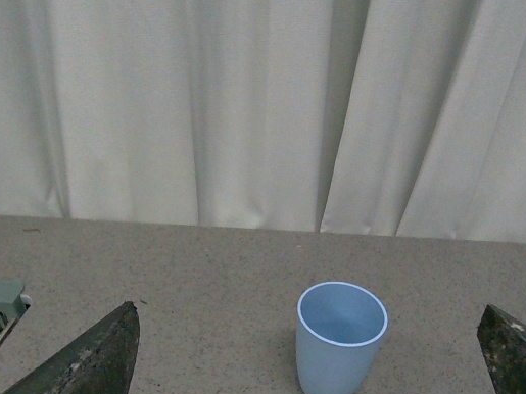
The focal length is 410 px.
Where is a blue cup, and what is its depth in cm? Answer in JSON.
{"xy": [342, 317], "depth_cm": 40.4}
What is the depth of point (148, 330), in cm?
46.4
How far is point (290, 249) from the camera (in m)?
0.612
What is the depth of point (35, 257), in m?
0.565
